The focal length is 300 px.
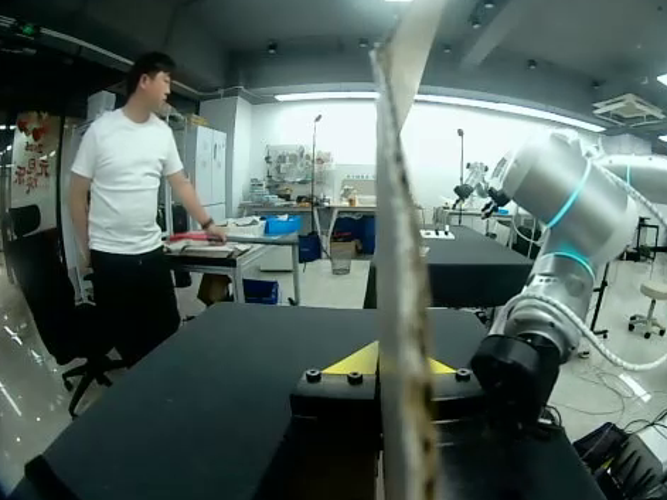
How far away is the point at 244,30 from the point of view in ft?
10.623

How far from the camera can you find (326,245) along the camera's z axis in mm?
4355

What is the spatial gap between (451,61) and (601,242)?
4.664 metres

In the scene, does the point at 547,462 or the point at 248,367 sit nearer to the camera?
the point at 547,462

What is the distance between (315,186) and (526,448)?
460.8cm

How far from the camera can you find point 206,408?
374 millimetres

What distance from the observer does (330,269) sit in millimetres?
3828

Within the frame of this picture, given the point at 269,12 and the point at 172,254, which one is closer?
the point at 172,254

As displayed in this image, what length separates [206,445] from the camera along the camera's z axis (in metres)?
0.301

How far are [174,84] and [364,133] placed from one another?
3076 millimetres

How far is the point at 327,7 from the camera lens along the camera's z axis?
109.00 inches

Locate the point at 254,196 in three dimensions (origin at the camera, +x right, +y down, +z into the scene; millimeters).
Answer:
(-1261, -823, 4520)

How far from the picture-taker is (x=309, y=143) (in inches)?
182.11

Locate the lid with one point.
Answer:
[400,173]

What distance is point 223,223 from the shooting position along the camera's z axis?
182.7cm

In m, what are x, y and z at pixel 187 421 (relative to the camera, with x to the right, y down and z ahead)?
(-0.221, 0.242, 0.341)

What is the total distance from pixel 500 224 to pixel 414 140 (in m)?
1.881
